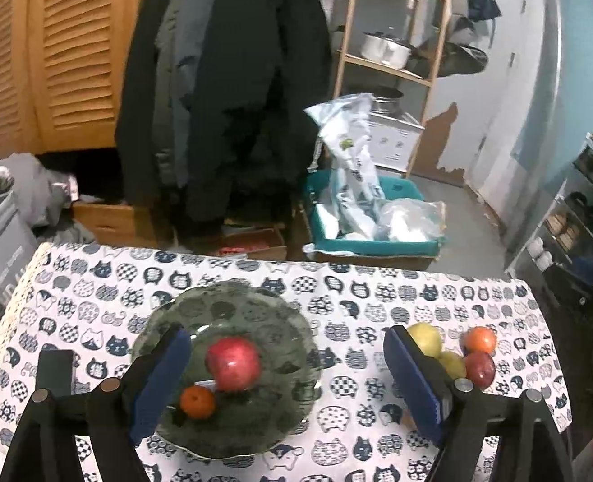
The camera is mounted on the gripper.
Question: Which one is more distant from the lens: the dark green plate at (242,303) or the red apple at (233,364)?
Answer: the dark green plate

Question: Find the depth of point (171,437). Give it in centimeters.
Answer: around 25.3 centimeters

Question: depth of point (517,277)
Give it in centimeters.
Answer: around 111.6 centimeters

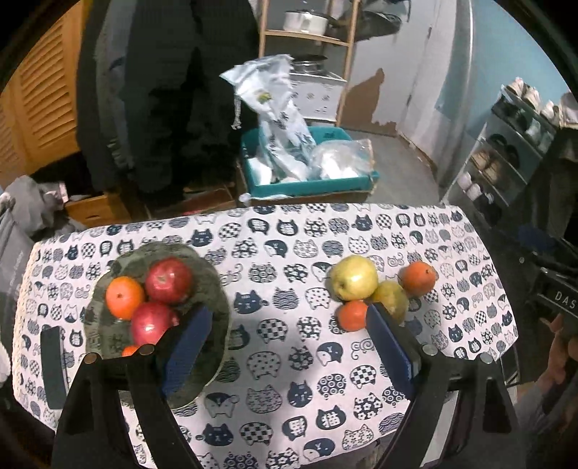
Question: Which one is more distant from the lens: the plate at (214,288) or point (284,163)?
Answer: point (284,163)

Question: Find the depth of point (281,287). Give it in centimeters.
Answer: around 31.7 centimeters

Question: depth of point (295,425)
Give it in centimeters.
Answer: around 19.5 centimeters

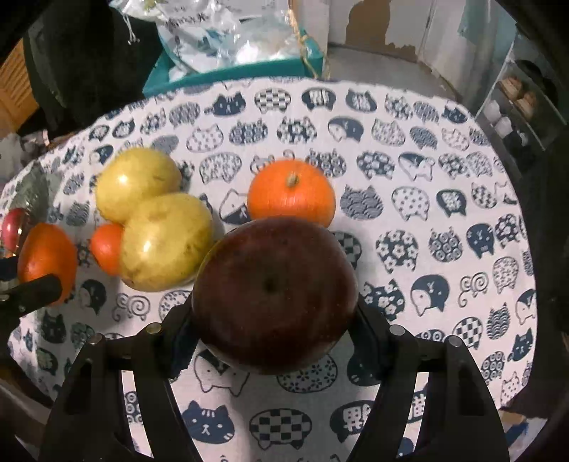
Question: Which one is more distant from the lens: point (121,211) or the dark red apple at (274,295)?
Answer: point (121,211)

Question: Find the depth of point (453,319). Give it in centimeters.
Answer: around 12.9 centimeters

Question: depth of point (118,160)
Give it in centimeters.
Answer: around 13.9 centimeters

